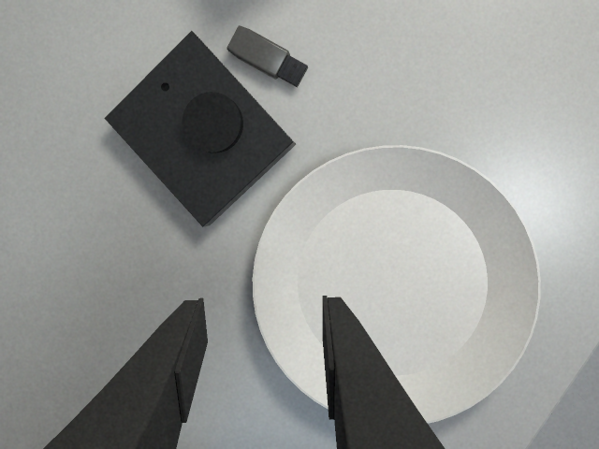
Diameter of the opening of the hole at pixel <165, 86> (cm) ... 0.5 cm
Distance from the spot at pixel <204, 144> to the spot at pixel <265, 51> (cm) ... 5.8 cm
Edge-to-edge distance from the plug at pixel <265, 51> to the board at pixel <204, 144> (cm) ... 0.7 cm
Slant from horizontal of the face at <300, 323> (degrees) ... 31 degrees
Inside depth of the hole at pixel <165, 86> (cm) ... 0.5 cm
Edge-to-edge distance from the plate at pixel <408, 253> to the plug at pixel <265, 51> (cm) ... 4.5 cm
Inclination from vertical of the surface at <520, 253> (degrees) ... 57 degrees
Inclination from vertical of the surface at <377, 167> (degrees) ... 58 degrees
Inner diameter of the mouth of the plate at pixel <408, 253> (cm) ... 14.1 cm
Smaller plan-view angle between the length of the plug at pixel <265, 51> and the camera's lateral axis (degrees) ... 30 degrees
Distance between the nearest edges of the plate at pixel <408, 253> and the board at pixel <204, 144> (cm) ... 1.8 cm
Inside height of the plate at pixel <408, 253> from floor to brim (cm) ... 1.3 cm
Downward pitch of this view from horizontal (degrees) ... 83 degrees
